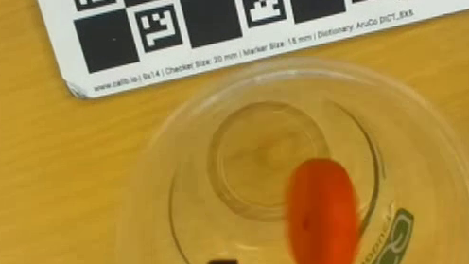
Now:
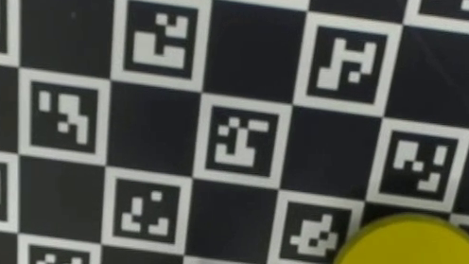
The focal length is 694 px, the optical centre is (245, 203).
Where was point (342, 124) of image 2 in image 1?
out of view
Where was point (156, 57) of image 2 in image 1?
out of view
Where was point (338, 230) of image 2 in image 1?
out of view
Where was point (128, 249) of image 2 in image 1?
out of view
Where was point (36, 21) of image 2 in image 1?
out of view
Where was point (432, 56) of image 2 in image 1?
out of view
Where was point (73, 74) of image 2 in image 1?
out of view
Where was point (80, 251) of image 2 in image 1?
out of view
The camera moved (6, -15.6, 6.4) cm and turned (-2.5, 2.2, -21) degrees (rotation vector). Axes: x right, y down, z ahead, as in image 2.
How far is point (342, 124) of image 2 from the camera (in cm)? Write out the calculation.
In image 1: out of view, so can't triangulate
Depth by eye ≈ 15.3 cm
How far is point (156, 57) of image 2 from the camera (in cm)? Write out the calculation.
In image 1: out of view, so can't triangulate
Depth by eye ≈ 14.9 cm
